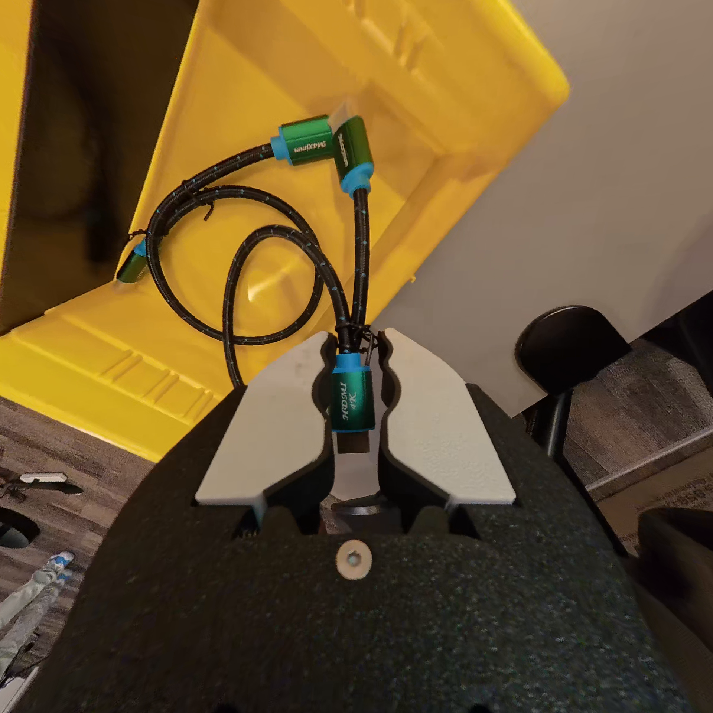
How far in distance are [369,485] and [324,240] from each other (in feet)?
0.81

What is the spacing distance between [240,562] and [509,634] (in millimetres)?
41

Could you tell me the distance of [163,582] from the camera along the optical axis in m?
0.05

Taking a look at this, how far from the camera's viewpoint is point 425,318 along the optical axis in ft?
0.71

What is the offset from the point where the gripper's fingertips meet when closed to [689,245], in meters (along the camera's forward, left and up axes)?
(0.039, -0.204, 0.058)

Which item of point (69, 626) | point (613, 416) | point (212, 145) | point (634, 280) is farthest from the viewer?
point (613, 416)

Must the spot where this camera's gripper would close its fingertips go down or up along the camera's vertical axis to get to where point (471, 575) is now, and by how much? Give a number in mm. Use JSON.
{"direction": "down", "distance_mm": 45}

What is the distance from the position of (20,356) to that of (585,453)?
186.9 cm

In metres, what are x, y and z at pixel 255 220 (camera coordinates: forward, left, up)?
(0.188, 0.063, 0.086)

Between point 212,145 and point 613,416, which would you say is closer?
point 212,145

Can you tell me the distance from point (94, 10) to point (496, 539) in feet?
0.65

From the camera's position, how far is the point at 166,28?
132 millimetres

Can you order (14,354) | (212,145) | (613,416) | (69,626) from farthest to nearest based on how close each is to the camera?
(613,416)
(212,145)
(14,354)
(69,626)

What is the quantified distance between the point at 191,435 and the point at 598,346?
0.26 meters

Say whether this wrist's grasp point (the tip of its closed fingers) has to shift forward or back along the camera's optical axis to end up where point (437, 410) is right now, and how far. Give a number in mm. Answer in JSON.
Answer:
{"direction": "back", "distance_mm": 60}

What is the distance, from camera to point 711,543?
0.22 m

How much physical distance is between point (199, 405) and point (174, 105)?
16.7 centimetres

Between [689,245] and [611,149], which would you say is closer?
[611,149]

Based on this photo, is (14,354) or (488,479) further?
(14,354)

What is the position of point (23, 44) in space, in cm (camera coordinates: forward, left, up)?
(13.6, 15.1, 14.2)

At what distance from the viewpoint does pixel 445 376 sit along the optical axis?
0.10 metres

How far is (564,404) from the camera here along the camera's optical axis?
0.888 ft

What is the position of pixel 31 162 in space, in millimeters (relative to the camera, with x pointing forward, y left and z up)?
(113, 122, 73)

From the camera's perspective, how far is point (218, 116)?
0.16m

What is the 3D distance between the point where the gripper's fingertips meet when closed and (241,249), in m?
0.10

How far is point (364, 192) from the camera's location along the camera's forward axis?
12.7 centimetres

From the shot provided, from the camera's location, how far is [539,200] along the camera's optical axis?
17.6cm
